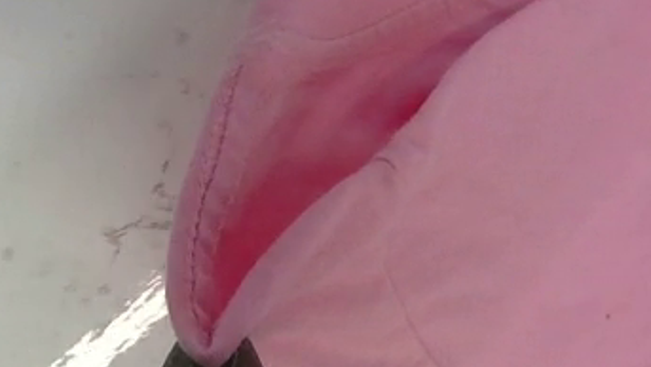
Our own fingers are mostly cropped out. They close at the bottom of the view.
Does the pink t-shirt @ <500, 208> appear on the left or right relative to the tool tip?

right

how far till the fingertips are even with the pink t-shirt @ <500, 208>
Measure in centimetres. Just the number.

8.3

